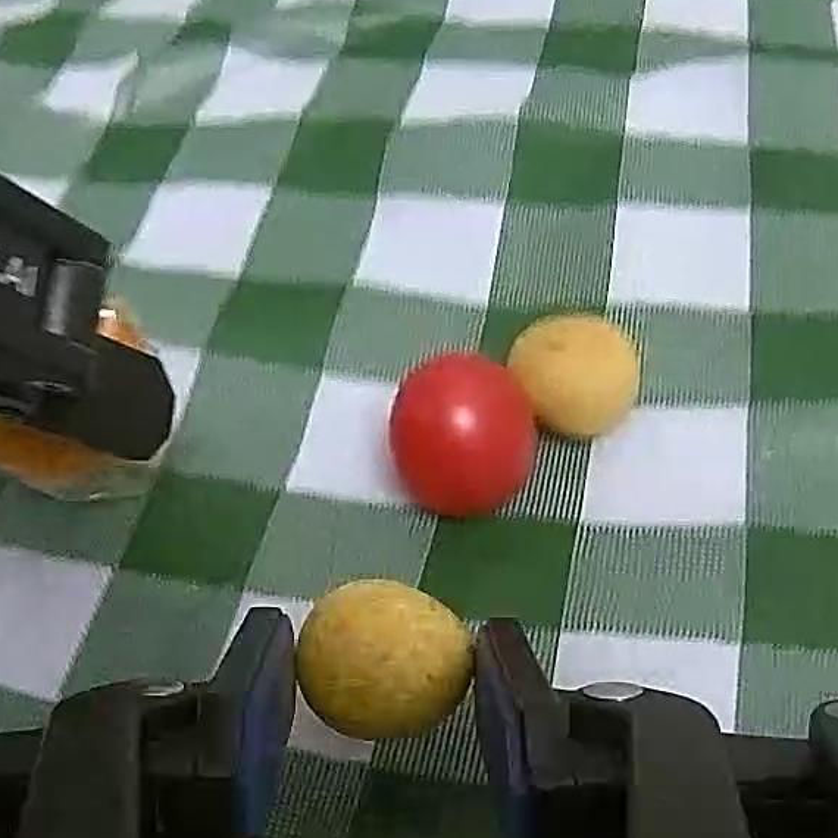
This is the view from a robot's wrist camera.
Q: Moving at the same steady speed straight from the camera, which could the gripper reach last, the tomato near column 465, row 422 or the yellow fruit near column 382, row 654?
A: The tomato.
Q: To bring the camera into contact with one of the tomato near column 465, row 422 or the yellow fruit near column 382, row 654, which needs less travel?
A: The yellow fruit.
